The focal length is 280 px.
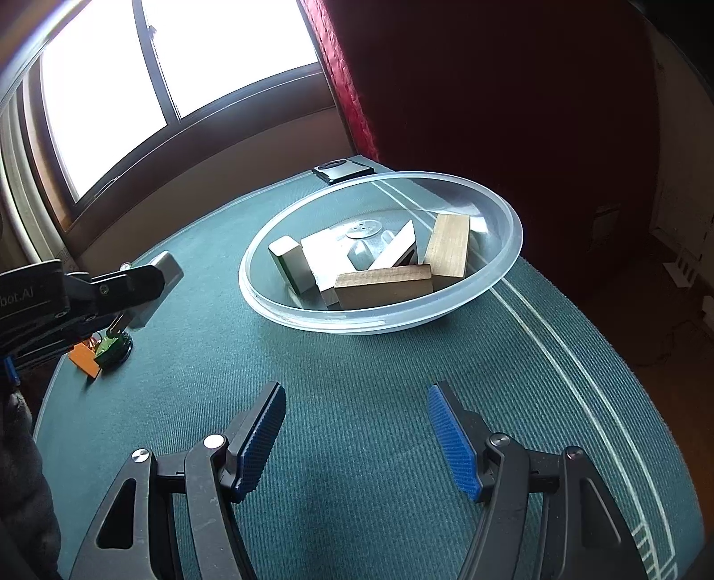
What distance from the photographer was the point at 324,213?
0.286 metres

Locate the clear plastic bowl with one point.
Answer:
(509, 250)

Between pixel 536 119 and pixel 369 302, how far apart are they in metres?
0.682

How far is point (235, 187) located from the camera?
639 mm

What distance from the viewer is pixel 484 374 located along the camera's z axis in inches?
5.28

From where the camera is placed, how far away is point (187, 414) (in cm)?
15.7

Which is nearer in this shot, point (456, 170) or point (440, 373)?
point (440, 373)

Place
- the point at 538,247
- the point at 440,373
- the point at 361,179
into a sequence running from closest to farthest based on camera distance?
the point at 440,373 → the point at 361,179 → the point at 538,247

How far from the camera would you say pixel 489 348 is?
0.144 metres

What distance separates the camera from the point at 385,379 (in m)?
0.148

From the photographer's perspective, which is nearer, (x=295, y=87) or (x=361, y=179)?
(x=361, y=179)

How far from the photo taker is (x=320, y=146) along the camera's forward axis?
0.629m

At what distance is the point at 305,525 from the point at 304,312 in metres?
0.109

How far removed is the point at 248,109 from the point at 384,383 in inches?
29.23

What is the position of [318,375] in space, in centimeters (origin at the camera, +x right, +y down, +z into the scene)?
(-2.4, 3.7, 15.9)

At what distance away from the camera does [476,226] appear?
22.3 centimetres

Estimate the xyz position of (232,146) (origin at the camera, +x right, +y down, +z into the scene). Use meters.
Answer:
(-0.332, -0.441, 0.571)

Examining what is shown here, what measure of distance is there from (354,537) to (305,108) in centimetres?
79.7
